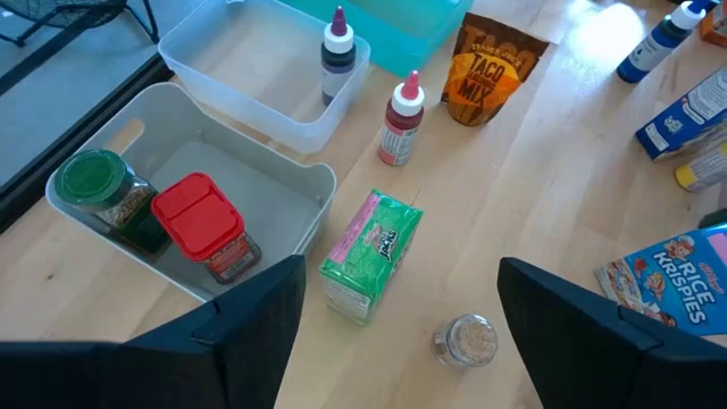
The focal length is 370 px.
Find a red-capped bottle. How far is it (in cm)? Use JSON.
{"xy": [404, 107], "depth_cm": 31.9}
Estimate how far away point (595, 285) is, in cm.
36.5
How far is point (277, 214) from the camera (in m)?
0.37
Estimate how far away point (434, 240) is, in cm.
37.1
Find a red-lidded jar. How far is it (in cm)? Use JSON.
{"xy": [200, 219], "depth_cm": 27.0}
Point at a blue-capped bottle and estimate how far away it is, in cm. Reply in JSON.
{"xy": [673, 30], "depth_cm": 41.3}
